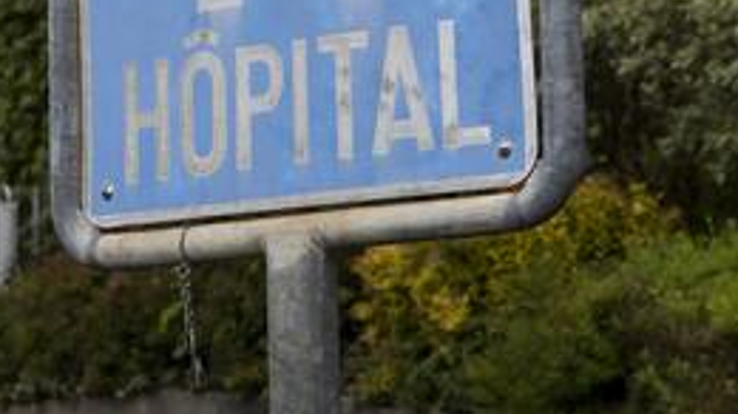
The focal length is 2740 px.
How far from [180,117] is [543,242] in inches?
410

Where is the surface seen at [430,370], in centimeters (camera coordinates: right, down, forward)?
(28, 76, 1286)

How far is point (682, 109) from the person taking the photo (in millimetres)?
15373

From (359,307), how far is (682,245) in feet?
5.37

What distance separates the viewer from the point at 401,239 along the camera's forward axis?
3139 mm

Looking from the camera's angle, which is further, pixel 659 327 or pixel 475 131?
pixel 659 327

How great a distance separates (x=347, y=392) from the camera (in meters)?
13.5

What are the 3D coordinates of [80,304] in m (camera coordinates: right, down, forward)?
(-1.65, 0.56, 15.69)

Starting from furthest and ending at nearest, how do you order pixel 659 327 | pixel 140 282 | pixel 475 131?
pixel 140 282
pixel 659 327
pixel 475 131

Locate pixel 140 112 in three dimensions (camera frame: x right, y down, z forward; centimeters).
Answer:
(-28, -12, 338)

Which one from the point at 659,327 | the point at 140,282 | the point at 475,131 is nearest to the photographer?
the point at 475,131

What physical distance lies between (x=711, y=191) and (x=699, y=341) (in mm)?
3935

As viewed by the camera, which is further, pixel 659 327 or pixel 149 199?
pixel 659 327

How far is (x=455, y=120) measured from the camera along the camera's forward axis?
10.3 ft

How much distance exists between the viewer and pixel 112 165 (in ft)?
11.2

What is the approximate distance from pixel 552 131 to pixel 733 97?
40.0ft

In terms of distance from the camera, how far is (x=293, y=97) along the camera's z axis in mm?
3231

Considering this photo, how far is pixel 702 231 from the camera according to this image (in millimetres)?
15084

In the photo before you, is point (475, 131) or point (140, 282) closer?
point (475, 131)

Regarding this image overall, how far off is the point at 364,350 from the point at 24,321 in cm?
307

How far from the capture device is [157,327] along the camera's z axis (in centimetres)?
1483

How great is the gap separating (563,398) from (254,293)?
279 centimetres

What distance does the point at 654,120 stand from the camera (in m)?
15.8
